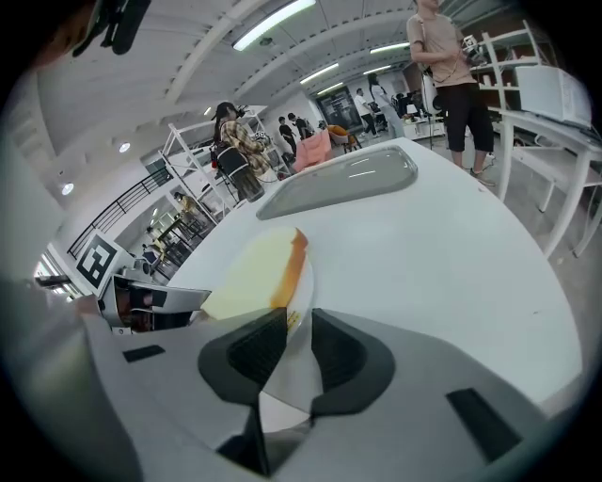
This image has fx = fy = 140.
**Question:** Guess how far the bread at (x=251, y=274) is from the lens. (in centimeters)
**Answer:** 13.5

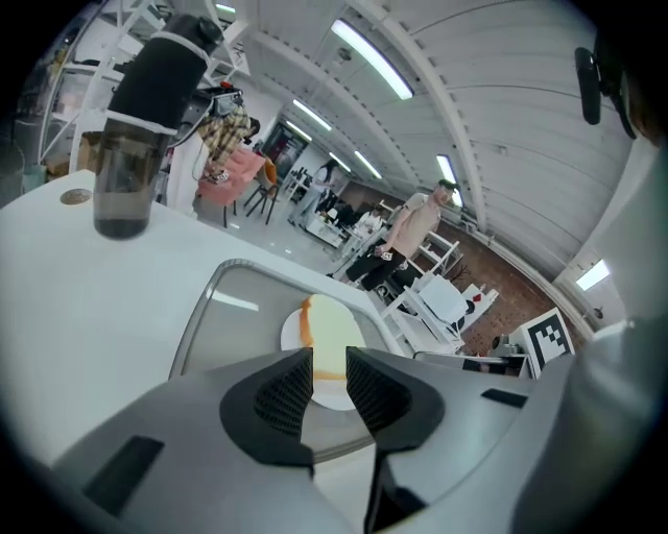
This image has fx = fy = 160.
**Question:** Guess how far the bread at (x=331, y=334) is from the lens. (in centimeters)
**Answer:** 20.3

